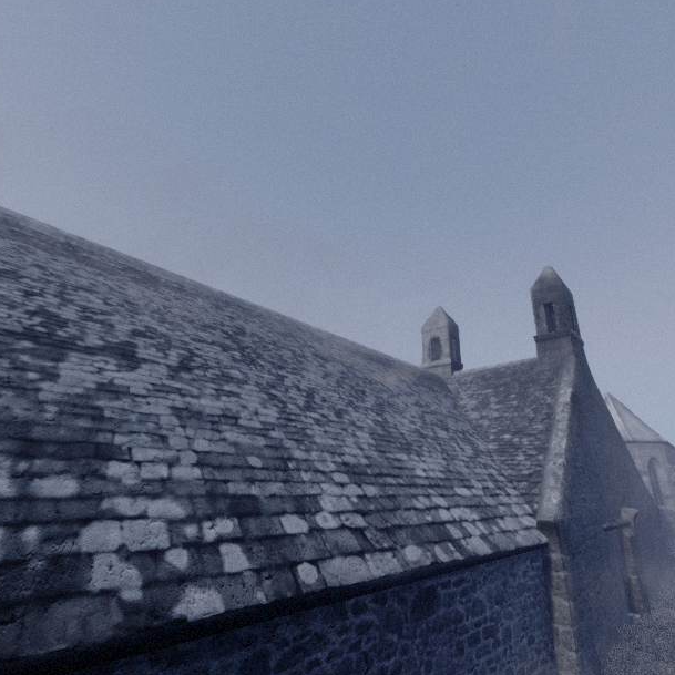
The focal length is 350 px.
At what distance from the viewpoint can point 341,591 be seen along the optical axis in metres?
3.75

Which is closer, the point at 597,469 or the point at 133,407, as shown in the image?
the point at 133,407

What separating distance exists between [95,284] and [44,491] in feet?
18.2

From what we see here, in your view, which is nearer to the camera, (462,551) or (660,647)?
(462,551)

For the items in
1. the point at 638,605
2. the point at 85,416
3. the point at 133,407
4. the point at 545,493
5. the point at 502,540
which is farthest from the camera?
the point at 638,605

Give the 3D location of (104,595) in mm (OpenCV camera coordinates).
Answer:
(-1709, 1903, 2594)

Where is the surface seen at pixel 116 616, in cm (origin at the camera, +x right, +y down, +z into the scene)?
(-157, 200, 251)

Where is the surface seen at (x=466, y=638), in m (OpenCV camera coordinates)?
(1.94, 4.55, 5.26)

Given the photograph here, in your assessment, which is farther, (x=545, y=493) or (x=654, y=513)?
(x=654, y=513)

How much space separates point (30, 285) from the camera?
5.99 meters

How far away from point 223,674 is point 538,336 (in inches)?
601

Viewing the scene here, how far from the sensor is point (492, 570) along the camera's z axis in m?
6.19

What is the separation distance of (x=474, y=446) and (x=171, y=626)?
392 inches

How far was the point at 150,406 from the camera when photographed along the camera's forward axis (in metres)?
4.66

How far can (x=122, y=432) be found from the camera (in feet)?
13.2

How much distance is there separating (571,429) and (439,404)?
13.6 feet

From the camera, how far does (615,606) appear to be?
9.71m

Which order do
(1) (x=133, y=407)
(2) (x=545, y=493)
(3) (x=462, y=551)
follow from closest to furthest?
(1) (x=133, y=407) → (3) (x=462, y=551) → (2) (x=545, y=493)

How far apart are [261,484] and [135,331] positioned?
12.3ft

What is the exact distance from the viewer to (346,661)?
3.80 meters

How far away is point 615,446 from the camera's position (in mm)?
14197

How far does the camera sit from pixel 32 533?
107 inches

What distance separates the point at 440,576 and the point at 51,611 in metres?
4.81
